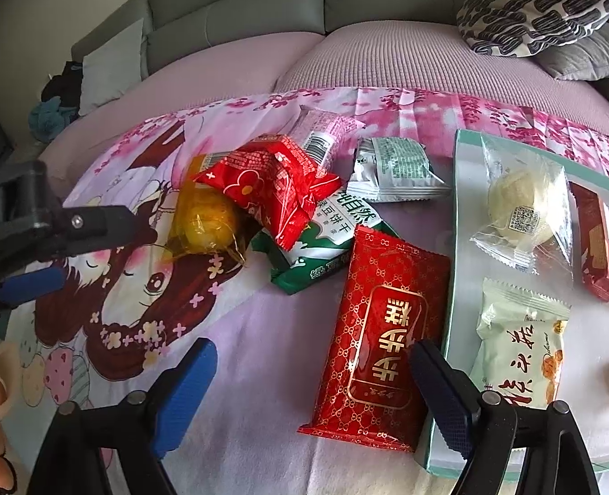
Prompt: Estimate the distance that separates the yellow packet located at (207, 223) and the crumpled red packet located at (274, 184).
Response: Straight line: 5.2cm.

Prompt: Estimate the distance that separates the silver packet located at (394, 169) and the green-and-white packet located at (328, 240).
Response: Straight line: 6.4cm.

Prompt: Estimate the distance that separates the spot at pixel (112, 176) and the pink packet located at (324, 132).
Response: Straight line: 30.6cm.

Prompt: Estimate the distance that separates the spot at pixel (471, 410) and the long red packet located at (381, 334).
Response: Straight line: 6.7cm.

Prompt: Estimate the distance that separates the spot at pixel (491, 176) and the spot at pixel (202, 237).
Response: Straight line: 20.7cm.

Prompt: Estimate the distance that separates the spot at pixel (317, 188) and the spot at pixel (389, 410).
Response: Straight line: 13.4cm.

